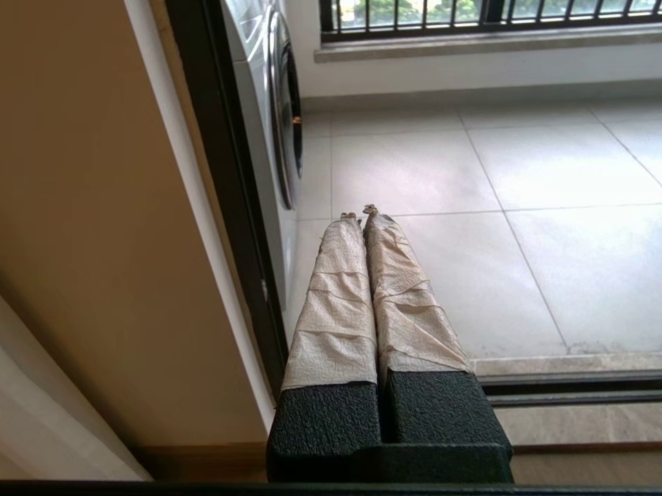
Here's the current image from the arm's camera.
[request] distance from camera to the spot at (x=268, y=158)? Roughly is fine. Tell me briefly.
[reply] The spot at (x=268, y=158) sits 96cm from the camera.
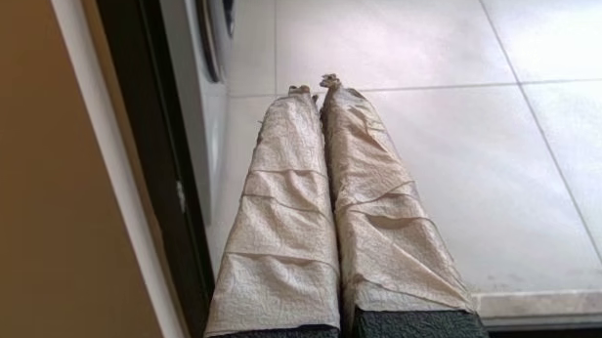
[request] distance from camera to the spot at (x=53, y=317)? Roughly is fine. Tell me briefly.
[reply] The spot at (x=53, y=317) sits 77cm from the camera.
